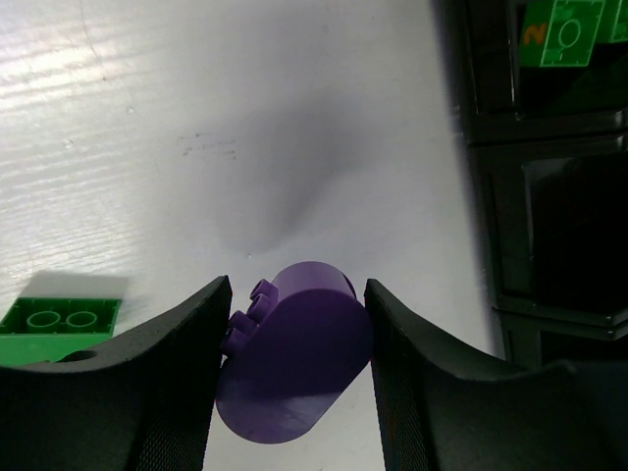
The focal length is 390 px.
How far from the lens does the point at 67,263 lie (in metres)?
0.192

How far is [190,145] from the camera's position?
0.613 ft

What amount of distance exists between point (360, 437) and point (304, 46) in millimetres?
291

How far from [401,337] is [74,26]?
0.174 m

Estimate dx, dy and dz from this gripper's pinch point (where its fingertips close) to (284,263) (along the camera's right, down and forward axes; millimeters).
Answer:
(-11, -3, 79)

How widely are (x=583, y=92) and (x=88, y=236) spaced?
255mm

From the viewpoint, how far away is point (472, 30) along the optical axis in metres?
0.173

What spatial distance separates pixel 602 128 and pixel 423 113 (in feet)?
0.279

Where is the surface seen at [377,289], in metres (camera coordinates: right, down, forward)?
(0.022, 0.017, 0.129)

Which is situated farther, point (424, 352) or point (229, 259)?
point (229, 259)

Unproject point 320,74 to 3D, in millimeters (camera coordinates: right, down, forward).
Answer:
(4, -82, 192)

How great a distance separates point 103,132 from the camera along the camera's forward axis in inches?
6.83

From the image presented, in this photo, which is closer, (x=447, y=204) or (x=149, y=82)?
(x=149, y=82)

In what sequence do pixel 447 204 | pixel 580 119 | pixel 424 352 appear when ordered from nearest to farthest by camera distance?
1. pixel 424 352
2. pixel 580 119
3. pixel 447 204

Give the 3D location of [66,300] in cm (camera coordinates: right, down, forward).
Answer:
(-12.8, 3.2, 19.7)

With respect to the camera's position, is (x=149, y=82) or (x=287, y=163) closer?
(x=149, y=82)

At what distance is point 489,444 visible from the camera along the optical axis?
0.169 ft

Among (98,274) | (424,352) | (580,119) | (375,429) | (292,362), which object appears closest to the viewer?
(424,352)

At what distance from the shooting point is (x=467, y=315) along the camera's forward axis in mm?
295

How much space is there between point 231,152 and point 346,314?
4.40 inches

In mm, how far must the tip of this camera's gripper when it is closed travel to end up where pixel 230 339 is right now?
37

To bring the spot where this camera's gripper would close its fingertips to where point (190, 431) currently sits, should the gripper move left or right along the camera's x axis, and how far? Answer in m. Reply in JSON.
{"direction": "left", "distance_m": 0.027}

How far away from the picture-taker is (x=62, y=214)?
0.182 m

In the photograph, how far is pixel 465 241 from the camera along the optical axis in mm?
264

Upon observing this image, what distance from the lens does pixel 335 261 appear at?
0.239 metres

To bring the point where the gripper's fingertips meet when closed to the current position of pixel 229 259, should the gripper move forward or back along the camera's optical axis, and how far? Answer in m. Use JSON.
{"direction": "forward", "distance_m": 0.068}

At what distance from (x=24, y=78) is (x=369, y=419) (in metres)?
0.309
